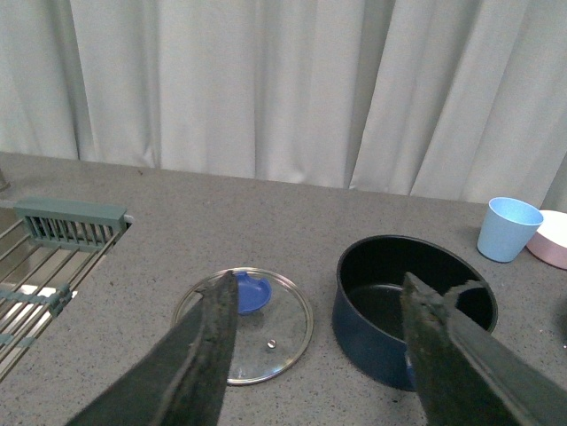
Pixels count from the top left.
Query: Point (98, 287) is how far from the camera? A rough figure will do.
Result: Roughly 463 millimeters.
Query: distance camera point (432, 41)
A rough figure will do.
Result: Roughly 575 millimeters.
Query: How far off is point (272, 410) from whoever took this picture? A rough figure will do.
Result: Roughly 339 millimeters.
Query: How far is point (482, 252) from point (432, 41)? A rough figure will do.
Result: Roughly 355 millimeters.
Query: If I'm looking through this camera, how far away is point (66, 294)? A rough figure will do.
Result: Roughly 482 millimeters.
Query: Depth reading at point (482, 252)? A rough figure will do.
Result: Roughly 574 millimeters.
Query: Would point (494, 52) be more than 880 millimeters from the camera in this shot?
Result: No.
